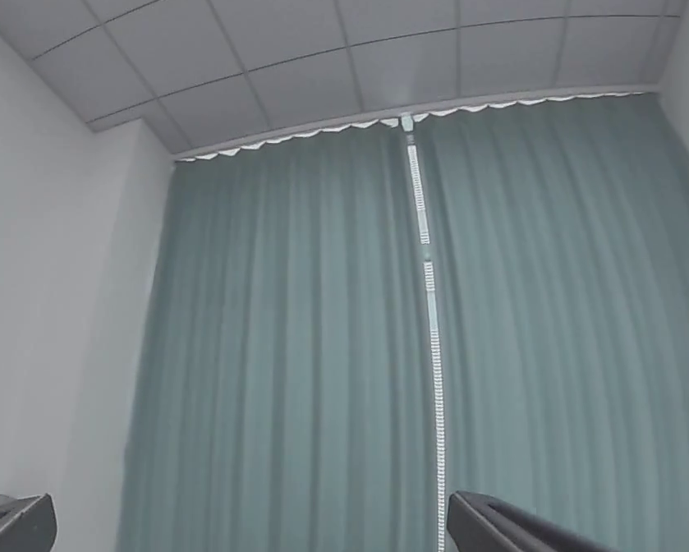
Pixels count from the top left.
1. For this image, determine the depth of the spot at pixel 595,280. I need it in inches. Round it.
79 inches
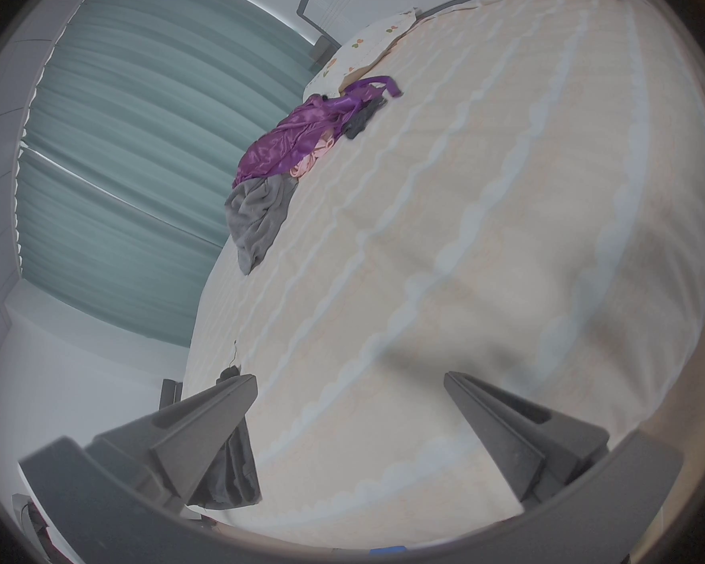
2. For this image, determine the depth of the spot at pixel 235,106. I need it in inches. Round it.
39 inches
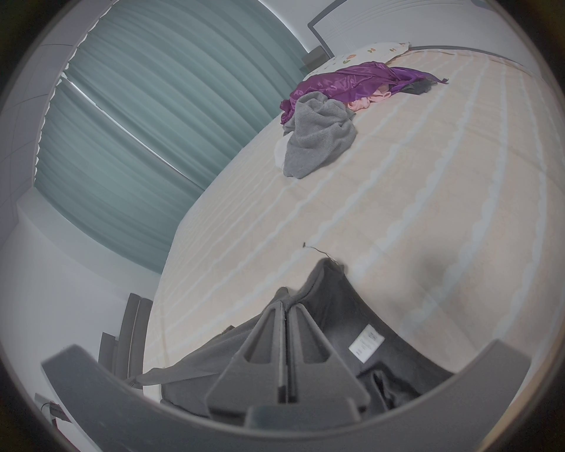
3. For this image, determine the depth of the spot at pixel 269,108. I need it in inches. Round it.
47 inches
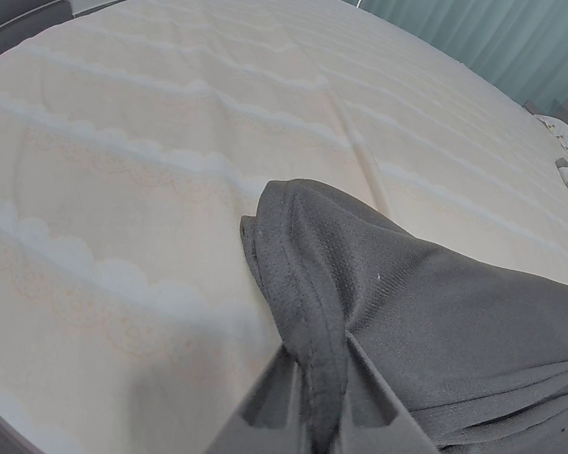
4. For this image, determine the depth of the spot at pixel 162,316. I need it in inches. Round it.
4 inches
